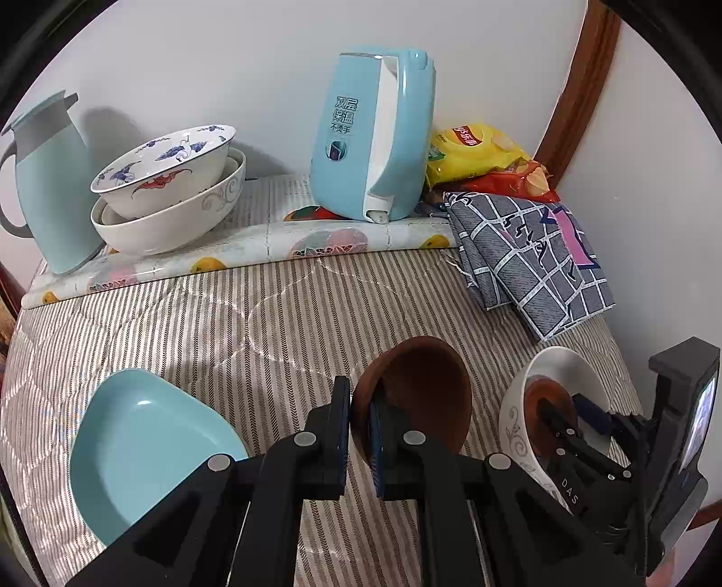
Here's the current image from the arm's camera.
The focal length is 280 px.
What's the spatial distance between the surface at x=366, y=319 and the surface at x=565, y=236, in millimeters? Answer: It comes to 316 millimeters.
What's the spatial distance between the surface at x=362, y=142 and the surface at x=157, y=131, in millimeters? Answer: It comes to 300 millimeters.
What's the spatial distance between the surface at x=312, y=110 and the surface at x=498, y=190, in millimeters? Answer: It comes to 294 millimeters.
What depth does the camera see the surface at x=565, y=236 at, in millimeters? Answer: Around 302 millimeters.
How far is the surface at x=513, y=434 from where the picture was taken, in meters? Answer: Somewhere near 0.159 meters.
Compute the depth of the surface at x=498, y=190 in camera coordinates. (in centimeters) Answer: I'd say 34.0 centimeters.
